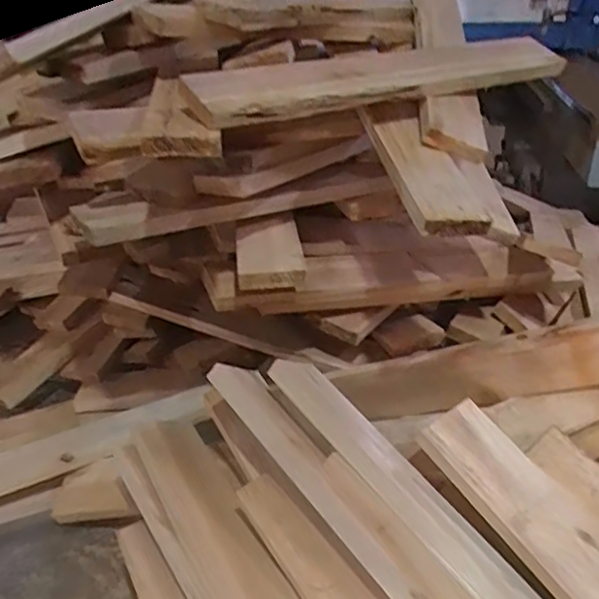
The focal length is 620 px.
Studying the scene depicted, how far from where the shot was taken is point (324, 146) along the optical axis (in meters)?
0.72

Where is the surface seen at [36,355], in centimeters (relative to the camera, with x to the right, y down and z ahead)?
(-40.1, 8.5, 94.0)

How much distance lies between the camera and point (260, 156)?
64.1 centimetres

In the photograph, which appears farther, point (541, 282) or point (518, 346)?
point (541, 282)

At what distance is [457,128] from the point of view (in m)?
0.66

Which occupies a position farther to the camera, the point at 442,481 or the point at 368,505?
the point at 442,481

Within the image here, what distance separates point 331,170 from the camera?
28.64 inches

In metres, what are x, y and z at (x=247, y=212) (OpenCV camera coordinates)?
(-0.057, -0.095, 0.673)

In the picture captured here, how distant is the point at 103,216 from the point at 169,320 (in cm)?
28.5

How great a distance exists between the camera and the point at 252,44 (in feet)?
2.24

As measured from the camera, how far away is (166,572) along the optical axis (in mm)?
546

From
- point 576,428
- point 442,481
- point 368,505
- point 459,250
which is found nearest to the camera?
point 368,505

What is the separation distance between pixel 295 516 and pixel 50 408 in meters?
0.50

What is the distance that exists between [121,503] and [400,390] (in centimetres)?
34.6

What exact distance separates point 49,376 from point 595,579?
2.453 ft

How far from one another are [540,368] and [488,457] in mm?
165

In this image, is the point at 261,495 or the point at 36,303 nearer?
the point at 261,495

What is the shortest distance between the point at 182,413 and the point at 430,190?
42.0 cm

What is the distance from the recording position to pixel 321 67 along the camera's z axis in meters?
0.59

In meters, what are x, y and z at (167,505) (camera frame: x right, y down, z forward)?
(-0.126, 0.197, 0.589)

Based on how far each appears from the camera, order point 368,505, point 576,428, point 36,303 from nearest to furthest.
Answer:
point 368,505 → point 576,428 → point 36,303

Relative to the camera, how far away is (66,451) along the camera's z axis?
0.75 m

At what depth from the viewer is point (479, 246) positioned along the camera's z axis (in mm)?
861
